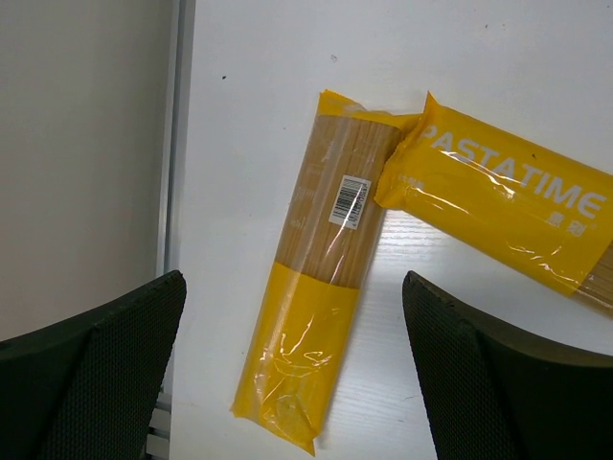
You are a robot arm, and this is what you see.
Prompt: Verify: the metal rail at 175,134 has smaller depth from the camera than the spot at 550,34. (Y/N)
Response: N

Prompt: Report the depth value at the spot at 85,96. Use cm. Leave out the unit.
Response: 36.5

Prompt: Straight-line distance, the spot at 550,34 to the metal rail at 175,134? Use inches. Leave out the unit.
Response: 13.8

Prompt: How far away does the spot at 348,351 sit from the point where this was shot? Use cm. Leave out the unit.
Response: 32.0

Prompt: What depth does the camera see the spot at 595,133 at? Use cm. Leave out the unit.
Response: 26.2

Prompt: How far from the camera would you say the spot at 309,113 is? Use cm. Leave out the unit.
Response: 34.1

